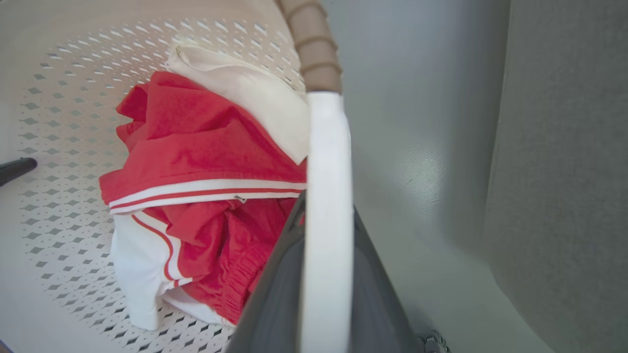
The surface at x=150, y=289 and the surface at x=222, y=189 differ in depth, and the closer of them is the surface at x=222, y=189.
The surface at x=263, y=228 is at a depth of 16.3 cm.
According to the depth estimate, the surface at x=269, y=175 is 15.1 cm from the camera.
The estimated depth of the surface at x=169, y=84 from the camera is 16.1 cm.
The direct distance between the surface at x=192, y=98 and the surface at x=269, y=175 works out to 7.0 cm.
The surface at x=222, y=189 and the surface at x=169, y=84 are 8.7 cm apart.
